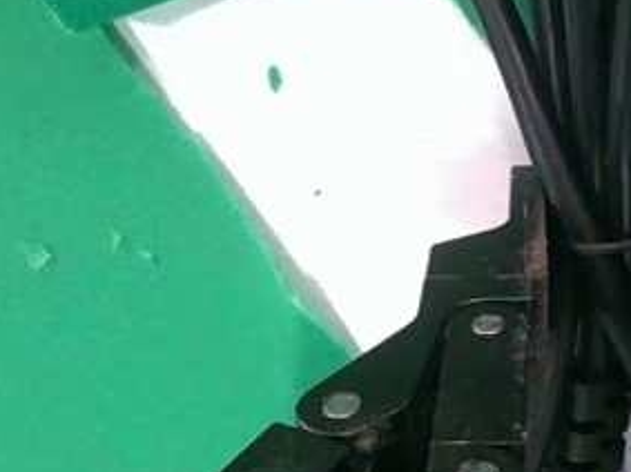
pixel (469, 81) camera range: 17.2 cm
estimated 3D distance, pixel (1, 348) to pixel (469, 81): 13.5 cm
pixel (32, 165) distance from lens: 22.6 cm
lens-to-pixel (429, 352) distance: 11.9 cm
